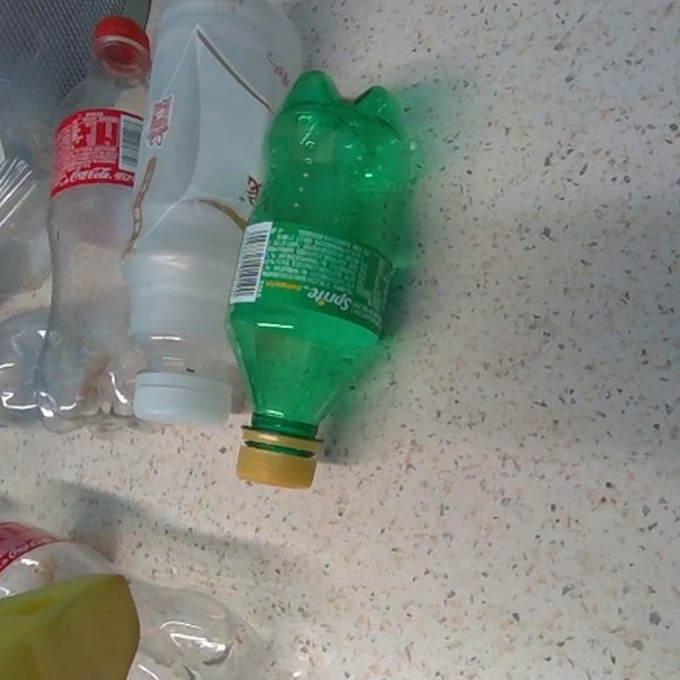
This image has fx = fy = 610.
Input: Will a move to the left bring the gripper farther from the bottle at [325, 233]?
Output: no
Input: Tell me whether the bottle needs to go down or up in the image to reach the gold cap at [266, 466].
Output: down
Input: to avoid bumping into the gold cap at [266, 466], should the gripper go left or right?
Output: right
